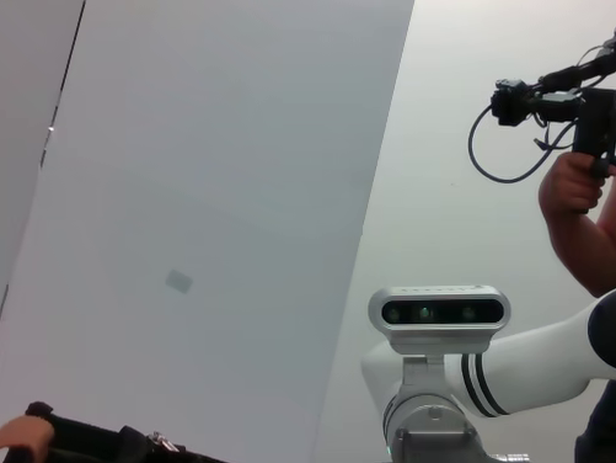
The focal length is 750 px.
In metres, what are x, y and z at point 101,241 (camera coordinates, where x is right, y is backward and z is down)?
(-0.249, -0.894, 0.013)

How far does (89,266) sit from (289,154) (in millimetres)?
277

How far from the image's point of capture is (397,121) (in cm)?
208.2

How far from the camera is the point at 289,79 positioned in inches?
36.27

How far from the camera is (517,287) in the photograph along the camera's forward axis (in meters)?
2.089

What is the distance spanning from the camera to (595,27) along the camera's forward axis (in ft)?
6.662

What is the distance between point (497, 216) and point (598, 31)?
1.805 feet

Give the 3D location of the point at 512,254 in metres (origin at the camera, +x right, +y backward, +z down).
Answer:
(0.559, -2.092, 0.062)

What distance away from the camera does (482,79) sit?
2.040 m

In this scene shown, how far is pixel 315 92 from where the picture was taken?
921mm

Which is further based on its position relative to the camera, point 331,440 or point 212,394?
point 331,440

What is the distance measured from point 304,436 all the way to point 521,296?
1.340 m

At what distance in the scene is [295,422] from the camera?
88.6 cm

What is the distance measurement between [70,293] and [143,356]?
0.377 ft

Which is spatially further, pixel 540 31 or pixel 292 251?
pixel 540 31

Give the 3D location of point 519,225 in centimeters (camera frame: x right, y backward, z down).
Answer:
(58.0, -209.6, -1.6)

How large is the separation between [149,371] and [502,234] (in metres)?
1.417

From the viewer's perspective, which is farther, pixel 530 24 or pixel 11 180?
pixel 530 24

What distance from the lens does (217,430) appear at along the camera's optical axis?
2.891 ft

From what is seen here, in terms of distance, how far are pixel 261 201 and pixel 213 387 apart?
229 mm

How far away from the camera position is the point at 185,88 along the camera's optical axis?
2.998 feet
